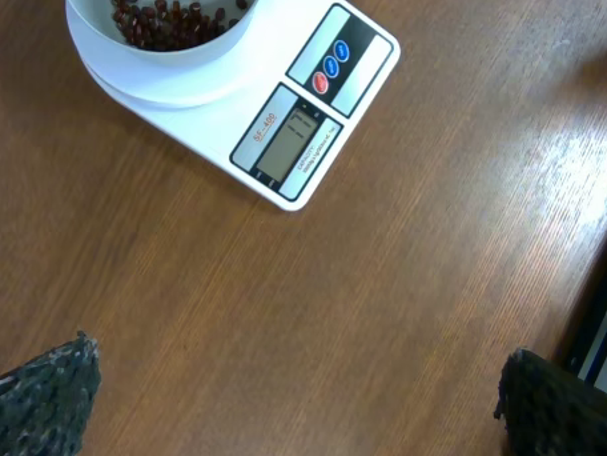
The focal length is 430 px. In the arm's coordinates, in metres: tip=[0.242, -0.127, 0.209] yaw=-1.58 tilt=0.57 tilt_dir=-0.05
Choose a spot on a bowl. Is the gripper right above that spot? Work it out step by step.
Bowl: at (85, 3)
Where the gripper would land: (296, 298)
Offset right in the image ≈ -0.127 m
Offset up in the image ≈ 0.177 m
Image right, in the arm's axes = (cos(yaw), sin(yaw)) = (cos(-1.58), sin(-1.58)) = (-0.009, -1.000)
Image up, in the arm's axes = (-sin(yaw), cos(yaw)) = (1.000, -0.009)
Move = offset right · image right + offset up · image up = -0.127 · (-0.009, -1.000) + 0.177 · (1.000, -0.009) = (0.178, 0.125) m
Goal = tip + move = (0.242, -0.127) + (0.178, 0.125) = (0.420, -0.002) m
Length of the move = √(0.178² + 0.125²) = 0.218 m
Lined up (within 0.02 m)? 0.218 ≥ 0.02, so no
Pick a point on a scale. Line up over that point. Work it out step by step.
Scale: at (262, 108)
Where the gripper would land: (296, 298)
Offset right in the image ≈ -0.025 m
Offset up in the image ≈ 0.134 m
Image right, in the arm's axes = (cos(yaw), sin(yaw)) = (cos(-1.58), sin(-1.58)) = (-0.009, -1.000)
Image up, in the arm's axes = (-sin(yaw), cos(yaw)) = (1.000, -0.009)
Move = offset right · image right + offset up · image up = -0.025 · (-0.009, -1.000) + 0.134 · (1.000, -0.009) = (0.134, 0.024) m
Goal = tip + move = (0.242, -0.127) + (0.134, 0.024) = (0.376, -0.103) m
Length of the move = √(0.134² + 0.024²) = 0.136 m
Lined up before moving (within 0.02 m)? 0.136 ≥ 0.02, so no
